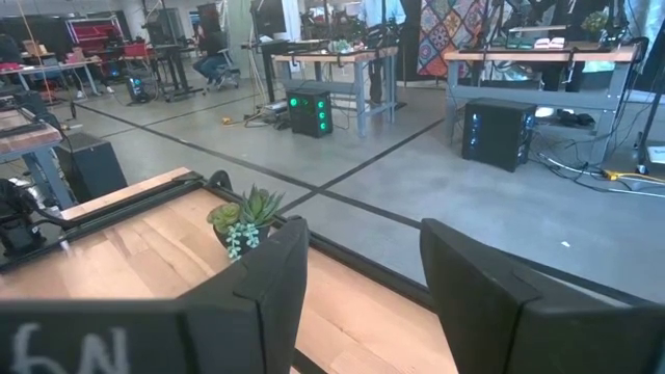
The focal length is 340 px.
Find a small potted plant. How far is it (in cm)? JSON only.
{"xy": [241, 221], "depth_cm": 57.6}
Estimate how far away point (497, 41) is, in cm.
280.6
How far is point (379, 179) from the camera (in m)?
2.72
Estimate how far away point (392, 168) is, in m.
2.88
